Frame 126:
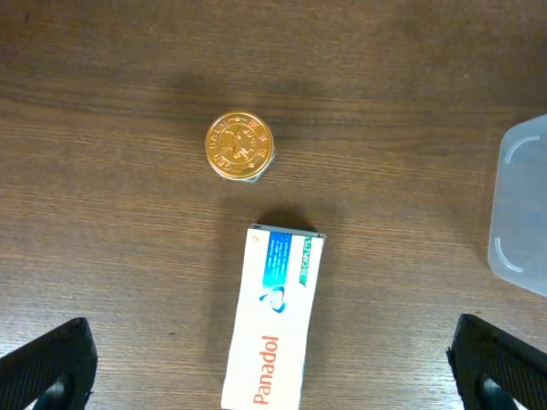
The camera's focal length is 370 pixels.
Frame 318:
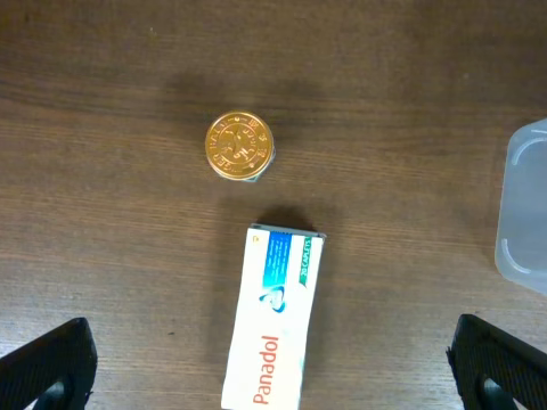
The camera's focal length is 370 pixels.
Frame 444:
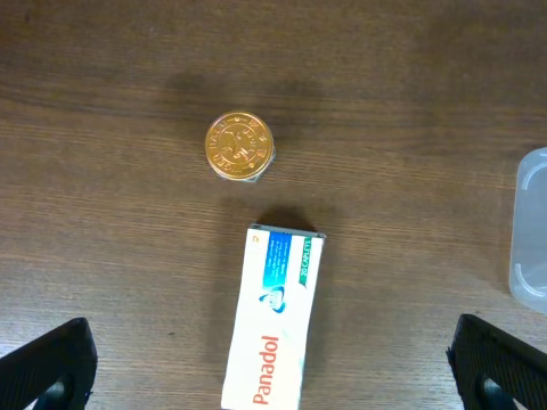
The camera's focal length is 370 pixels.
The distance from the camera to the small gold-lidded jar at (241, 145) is 8.4 inches.
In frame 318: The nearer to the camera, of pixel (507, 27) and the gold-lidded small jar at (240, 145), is the gold-lidded small jar at (240, 145).
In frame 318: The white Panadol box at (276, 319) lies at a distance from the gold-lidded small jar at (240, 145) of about 4.3 inches.
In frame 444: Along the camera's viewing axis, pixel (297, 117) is 10.4 inches out.
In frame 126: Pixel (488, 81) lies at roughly 10.5 inches from the camera.
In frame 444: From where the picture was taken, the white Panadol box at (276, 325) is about 9.1 inches away.
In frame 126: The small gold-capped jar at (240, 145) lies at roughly 8.4 inches from the camera.
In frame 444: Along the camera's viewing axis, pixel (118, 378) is 10.4 inches out.
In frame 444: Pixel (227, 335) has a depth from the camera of 10.4 inches.
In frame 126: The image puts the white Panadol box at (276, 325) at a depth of 9.1 inches.
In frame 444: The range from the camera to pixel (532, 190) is 10.1 inches.
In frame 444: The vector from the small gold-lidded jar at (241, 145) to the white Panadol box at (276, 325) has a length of 4.4 inches.
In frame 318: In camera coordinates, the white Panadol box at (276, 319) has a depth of 9.1 inches.
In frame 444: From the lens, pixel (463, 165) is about 10.5 inches away.
